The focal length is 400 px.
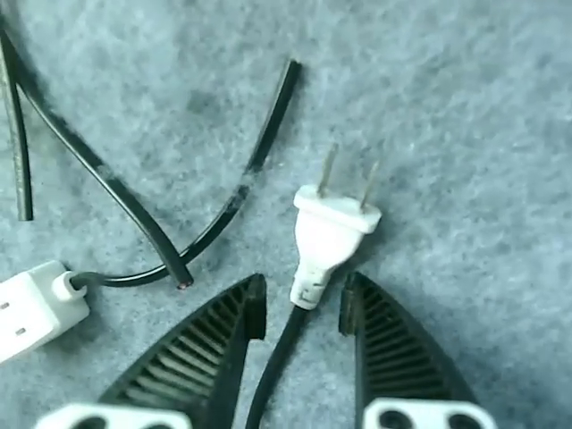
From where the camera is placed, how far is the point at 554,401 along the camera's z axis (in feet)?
0.377

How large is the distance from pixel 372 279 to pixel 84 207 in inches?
4.33

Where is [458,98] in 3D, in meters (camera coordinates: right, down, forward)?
(0.041, -0.029, 0.102)

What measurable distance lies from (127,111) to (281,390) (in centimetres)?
11.1

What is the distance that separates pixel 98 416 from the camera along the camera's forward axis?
2.86 inches

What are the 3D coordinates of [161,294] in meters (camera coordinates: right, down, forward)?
(-0.051, 0.030, 0.153)

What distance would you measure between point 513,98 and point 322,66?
49 millimetres

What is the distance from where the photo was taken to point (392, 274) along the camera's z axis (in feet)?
0.396

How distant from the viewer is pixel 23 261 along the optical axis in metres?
0.174

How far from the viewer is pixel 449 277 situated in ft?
0.378

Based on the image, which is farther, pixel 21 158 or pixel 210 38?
pixel 21 158

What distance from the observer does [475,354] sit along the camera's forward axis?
0.390ft

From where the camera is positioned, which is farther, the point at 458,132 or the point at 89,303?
the point at 89,303

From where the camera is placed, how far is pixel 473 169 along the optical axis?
4.15 inches

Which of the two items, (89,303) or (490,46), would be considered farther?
(89,303)

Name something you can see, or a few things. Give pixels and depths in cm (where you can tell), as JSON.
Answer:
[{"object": "white two-prong plug", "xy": [332, 234], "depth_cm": 11.5}, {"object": "grey carpet", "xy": [465, 107], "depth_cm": 10.2}, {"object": "black cord", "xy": [273, 358]}]

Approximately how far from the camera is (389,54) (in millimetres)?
104

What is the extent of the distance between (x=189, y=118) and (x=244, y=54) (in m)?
0.027
